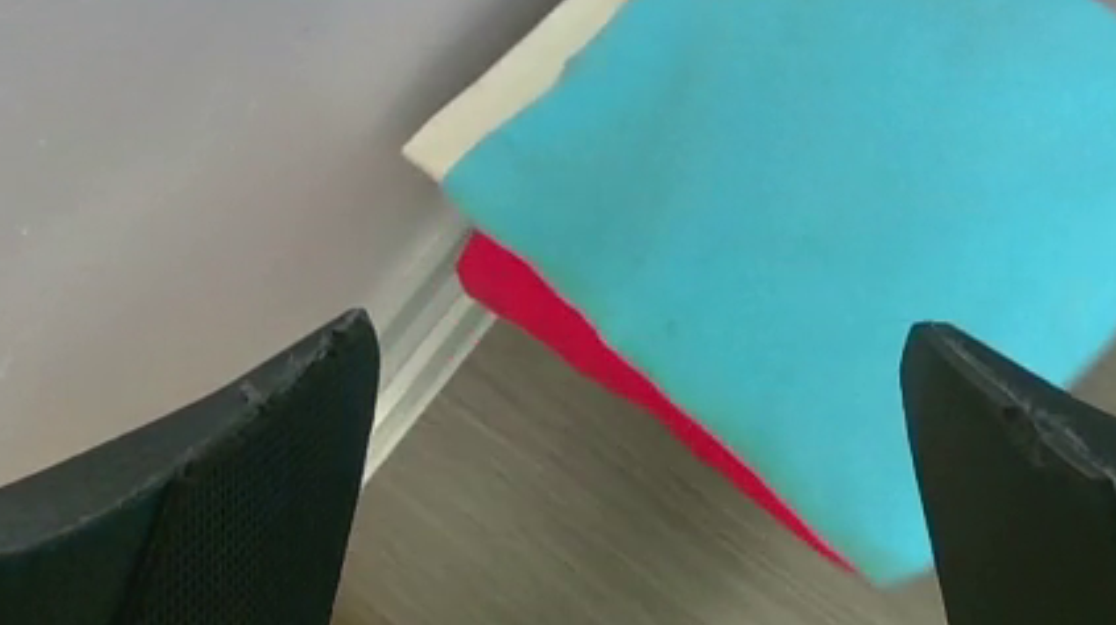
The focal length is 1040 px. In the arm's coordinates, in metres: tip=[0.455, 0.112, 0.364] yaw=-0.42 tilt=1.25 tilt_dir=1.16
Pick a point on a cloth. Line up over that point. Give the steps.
Cloth: at (848, 127)
Spot straight below the gripper: (681, 539)
Gap right in the image ≈ 0.068 m
Gap up in the image ≈ 0.142 m
Image right, in the arm's axes = (cos(yaw), sin(yaw)) = (cos(-0.42), sin(-0.42)) = (0.913, -0.408)
Image up, in the arm's axes = (-sin(yaw), cos(yaw)) = (0.408, 0.913)
Move = gap right * image right + gap up * image up = 0.068 * (0.913, -0.408) + 0.142 * (0.408, 0.913) = (0.120, 0.102) m
Goal = tip + move = (0.455, 0.112) + (0.120, 0.102) = (0.575, 0.214) m
Distance to move = sqrt(0.120^2 + 0.102^2) = 0.157 m
Already lined up (within 0.02 m)? 0.157 >= 0.02, so no
